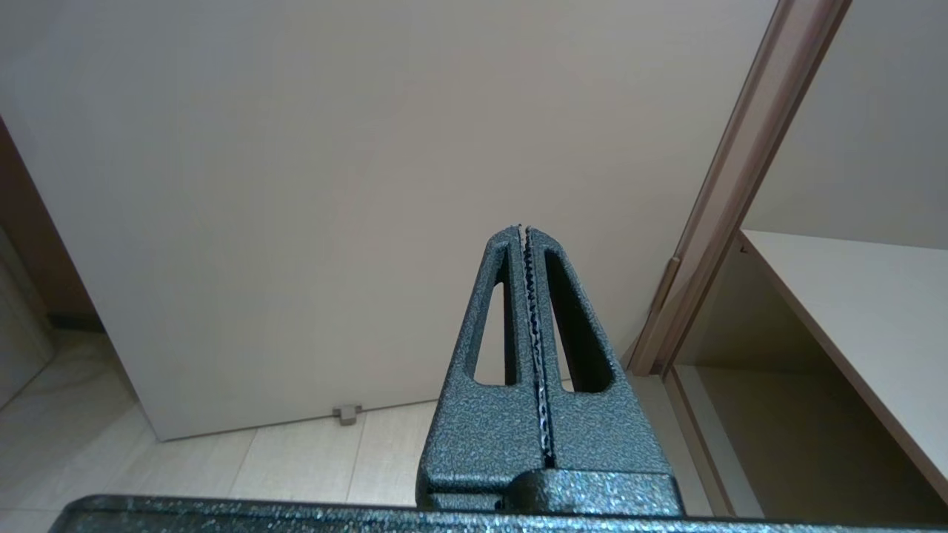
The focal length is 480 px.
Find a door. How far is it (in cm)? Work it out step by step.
Position in the image: (296, 184)
Endpoints: (52, 219), (686, 219)
Apparent size = 686 - 52 = 634 px
Real size ≈ 85.9 cm
Depth = focal length * real size / apparent size = 480 * 85.9 / 634 = 65.0 cm
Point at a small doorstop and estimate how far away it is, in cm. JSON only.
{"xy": [346, 414], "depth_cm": 84.0}
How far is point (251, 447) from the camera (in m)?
0.803
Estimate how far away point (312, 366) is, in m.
0.778
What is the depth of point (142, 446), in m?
0.790
